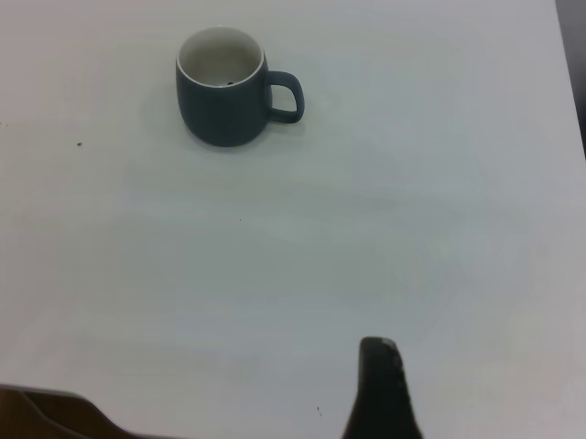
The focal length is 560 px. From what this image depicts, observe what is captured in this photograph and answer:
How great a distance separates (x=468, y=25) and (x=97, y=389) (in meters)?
0.546

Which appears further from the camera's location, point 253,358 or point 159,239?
point 159,239

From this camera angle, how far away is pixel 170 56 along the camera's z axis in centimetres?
61.9

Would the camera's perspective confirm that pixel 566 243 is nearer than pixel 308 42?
Yes

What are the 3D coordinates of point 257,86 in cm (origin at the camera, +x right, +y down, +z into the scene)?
(-2.8, -12.9, 52.2)

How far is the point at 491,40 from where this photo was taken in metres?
0.634

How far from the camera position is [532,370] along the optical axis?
1.508ft

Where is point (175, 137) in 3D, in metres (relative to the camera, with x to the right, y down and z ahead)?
(-0.115, -0.088, 0.567)

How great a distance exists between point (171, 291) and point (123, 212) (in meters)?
0.095

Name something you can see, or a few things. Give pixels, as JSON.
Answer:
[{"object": "grey cup", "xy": [222, 86]}]

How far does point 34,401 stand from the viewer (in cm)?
44.4

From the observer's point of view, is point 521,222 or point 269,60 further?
point 269,60

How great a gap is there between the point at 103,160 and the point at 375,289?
29.3cm

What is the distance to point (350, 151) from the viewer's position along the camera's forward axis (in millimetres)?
561

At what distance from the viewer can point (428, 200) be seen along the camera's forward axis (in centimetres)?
53.5

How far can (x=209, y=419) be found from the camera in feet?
1.443

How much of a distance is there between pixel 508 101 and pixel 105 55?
0.438m

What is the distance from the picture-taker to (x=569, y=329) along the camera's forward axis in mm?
476
